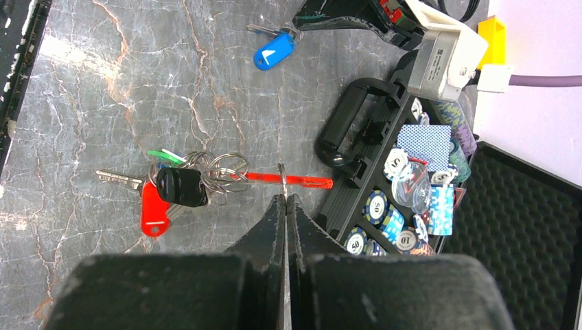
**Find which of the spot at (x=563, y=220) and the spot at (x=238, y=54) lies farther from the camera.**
spot at (x=563, y=220)

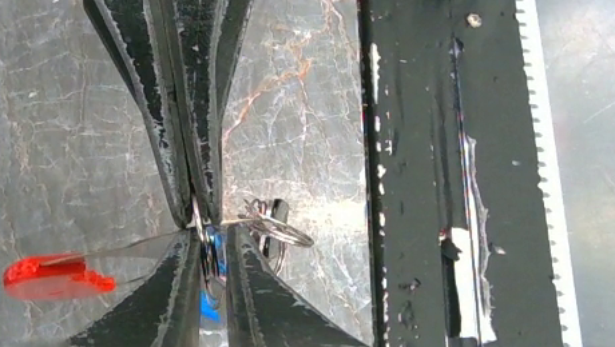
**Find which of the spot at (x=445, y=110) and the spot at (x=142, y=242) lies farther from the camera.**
spot at (x=445, y=110)

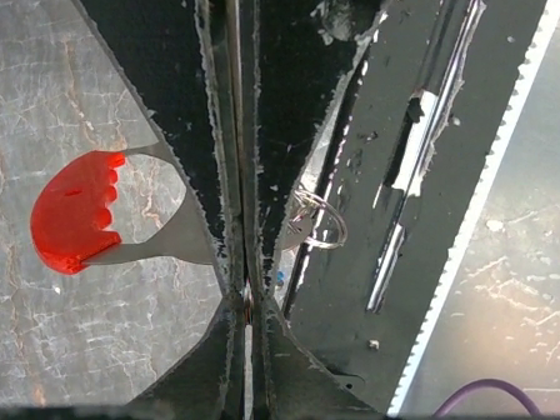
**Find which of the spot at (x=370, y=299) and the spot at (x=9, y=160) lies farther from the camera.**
spot at (x=370, y=299)

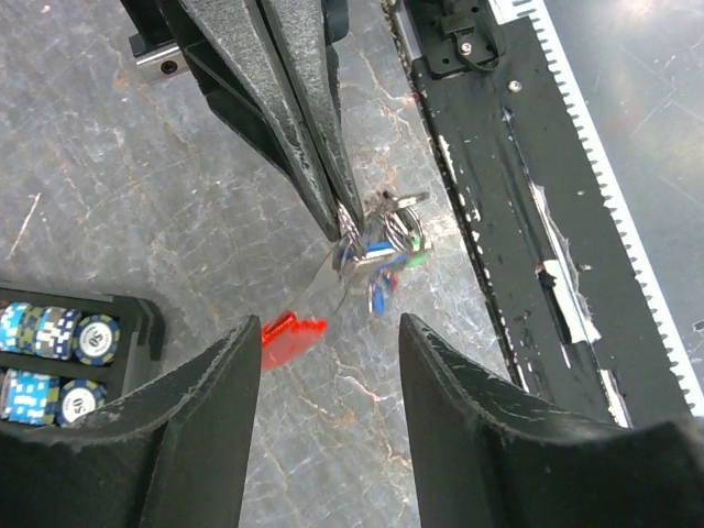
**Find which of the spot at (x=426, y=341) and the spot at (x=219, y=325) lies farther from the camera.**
spot at (x=219, y=325)

